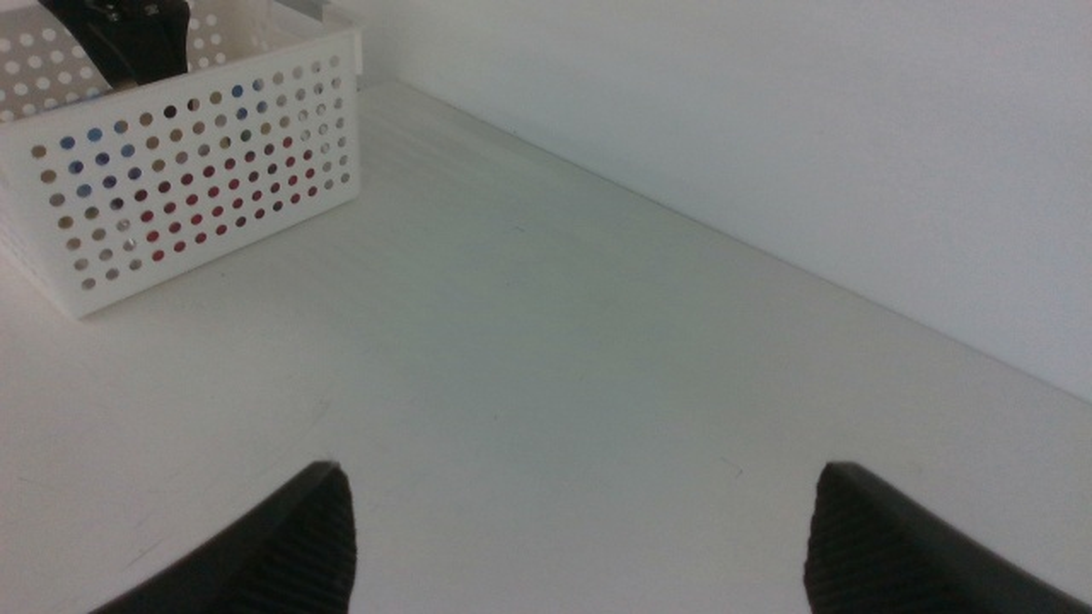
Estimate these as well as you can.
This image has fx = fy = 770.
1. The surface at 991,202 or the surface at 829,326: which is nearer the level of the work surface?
surface at 829,326
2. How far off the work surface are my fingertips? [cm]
23.6
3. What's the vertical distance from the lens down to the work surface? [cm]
33.4
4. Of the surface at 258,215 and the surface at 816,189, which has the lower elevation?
surface at 258,215
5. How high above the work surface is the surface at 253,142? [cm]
8.4
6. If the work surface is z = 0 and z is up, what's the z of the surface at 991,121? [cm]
15.4
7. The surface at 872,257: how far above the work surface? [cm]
3.5
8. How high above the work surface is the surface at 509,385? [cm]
0.0
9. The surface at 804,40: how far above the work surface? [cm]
17.0
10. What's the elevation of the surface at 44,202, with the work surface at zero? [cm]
9.5
